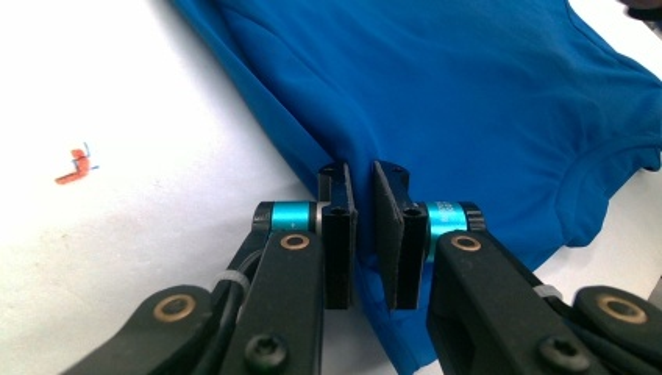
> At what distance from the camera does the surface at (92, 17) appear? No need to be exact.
12 centimeters
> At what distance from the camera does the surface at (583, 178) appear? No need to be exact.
18 centimeters
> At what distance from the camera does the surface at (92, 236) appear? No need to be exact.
9 centimeters
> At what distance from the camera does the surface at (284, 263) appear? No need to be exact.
7 centimeters
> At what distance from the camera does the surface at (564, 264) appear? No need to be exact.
15 centimeters
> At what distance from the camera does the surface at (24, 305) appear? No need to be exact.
8 centimeters
